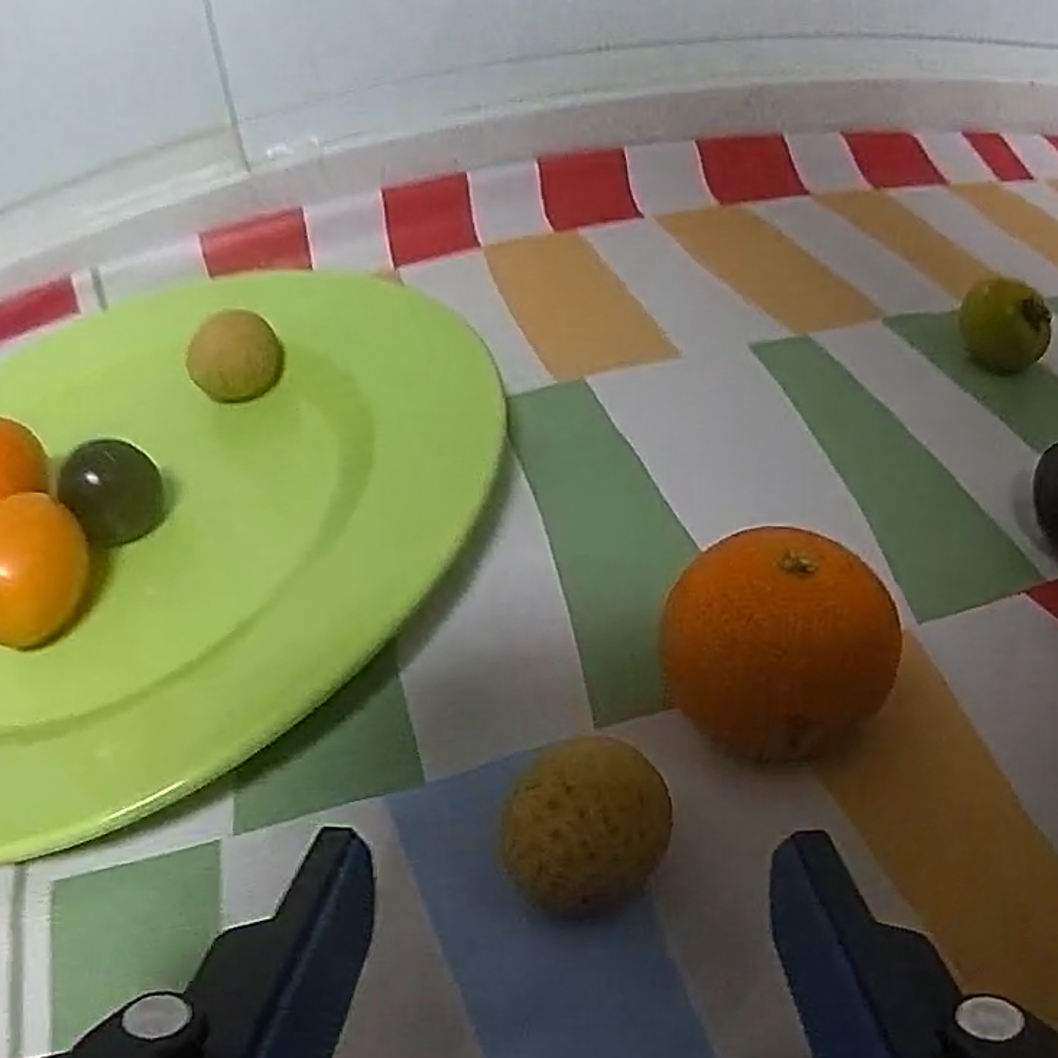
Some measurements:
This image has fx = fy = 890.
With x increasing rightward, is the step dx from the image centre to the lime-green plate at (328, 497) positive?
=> No.
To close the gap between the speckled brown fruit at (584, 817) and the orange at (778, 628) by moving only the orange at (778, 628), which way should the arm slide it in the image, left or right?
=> Left.
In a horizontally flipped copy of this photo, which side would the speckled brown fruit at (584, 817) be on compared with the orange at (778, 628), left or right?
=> Right.
